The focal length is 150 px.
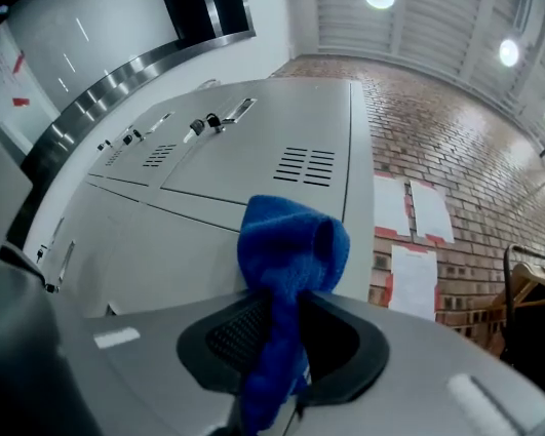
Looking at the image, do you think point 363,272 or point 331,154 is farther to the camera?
point 331,154

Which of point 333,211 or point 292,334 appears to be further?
point 333,211

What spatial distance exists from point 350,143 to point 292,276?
0.198m

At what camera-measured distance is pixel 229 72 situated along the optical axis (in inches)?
43.77

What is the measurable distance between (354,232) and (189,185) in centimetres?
21.5

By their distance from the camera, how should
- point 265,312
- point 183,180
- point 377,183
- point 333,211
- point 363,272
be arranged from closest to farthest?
point 265,312
point 363,272
point 333,211
point 183,180
point 377,183

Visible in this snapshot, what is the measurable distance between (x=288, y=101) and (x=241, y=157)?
0.196 metres

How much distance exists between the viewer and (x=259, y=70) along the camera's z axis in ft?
5.158

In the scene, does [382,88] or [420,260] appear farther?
[382,88]

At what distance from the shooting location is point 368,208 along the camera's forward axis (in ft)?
0.462

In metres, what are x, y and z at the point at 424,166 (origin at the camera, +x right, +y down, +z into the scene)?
(0.868, -0.290, 0.625)

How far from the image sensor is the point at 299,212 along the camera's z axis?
106mm

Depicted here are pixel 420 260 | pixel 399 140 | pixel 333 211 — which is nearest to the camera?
pixel 333 211

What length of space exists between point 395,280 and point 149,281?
2.176ft

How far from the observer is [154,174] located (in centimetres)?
23.9

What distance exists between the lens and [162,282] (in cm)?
14.4

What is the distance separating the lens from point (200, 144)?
0.254m

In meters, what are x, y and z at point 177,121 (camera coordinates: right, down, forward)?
(-0.263, -0.255, 0.346)

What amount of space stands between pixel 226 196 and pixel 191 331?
0.487 ft

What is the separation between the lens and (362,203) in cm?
14.5

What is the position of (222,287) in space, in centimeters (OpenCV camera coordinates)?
(-4.6, 6.3, 13.2)

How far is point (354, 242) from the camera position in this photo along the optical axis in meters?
0.129

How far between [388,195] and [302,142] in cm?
62.1
